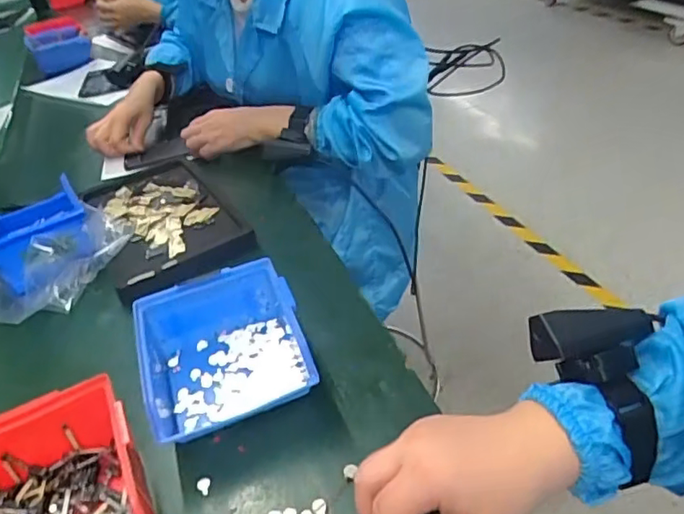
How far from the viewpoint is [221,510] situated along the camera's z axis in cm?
39.7

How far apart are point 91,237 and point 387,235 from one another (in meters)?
0.454

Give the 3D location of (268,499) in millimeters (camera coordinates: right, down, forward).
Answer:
(-51, 165, 398)

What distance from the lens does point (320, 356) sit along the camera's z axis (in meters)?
0.499

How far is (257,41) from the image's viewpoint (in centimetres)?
75.8

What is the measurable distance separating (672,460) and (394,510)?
0.174 m

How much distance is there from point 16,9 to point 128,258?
1642mm

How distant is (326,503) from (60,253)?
15.45 inches

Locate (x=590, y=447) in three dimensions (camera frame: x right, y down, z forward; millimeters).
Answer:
(141, 108, 329)

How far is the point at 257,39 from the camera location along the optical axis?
29.77 inches

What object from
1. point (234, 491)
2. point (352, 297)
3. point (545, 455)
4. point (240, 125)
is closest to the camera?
point (545, 455)

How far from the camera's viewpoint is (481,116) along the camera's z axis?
194.2 cm

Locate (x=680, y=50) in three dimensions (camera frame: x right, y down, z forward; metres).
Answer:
(1.121, -0.686, 1.860)

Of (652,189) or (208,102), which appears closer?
(208,102)

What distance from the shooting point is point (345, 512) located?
15.12 inches

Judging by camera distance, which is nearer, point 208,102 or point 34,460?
point 34,460

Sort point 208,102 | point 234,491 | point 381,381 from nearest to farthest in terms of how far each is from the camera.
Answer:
point 234,491 < point 381,381 < point 208,102

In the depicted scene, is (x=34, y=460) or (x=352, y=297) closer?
(x=34, y=460)

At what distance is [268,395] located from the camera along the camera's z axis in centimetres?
45.7

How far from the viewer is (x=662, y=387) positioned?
0.346 m

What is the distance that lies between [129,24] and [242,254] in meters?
0.906

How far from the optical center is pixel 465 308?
1396mm

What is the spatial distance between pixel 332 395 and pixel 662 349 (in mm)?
237
